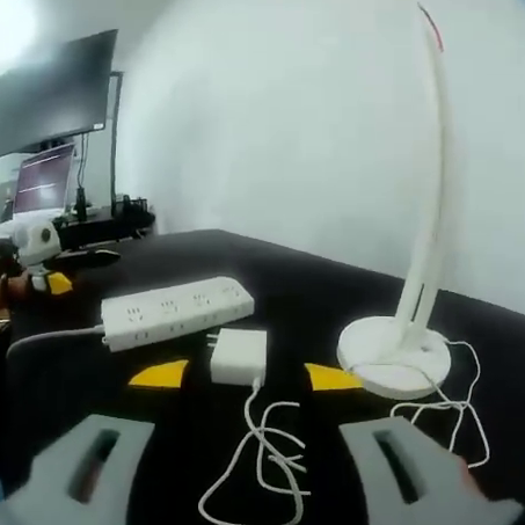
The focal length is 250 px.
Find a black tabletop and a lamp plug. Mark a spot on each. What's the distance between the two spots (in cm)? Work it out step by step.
Black tabletop: pixel (315, 304), depth ≈ 37.3 cm
Lamp plug: pixel (239, 356), depth ≈ 21.5 cm
Gap across the image ≈ 11.7 cm
Depth gap = 37.3 - 21.5 = 15.8 cm
Straight-line distance = sqrt(gap across the image^2 + depth gap^2) = sqrt(11.7^2 + 15.8^2) = 19.7 cm
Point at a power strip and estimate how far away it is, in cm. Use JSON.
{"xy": [177, 311], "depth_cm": 29.0}
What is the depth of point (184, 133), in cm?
108.5
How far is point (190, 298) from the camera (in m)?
0.317
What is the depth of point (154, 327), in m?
0.262
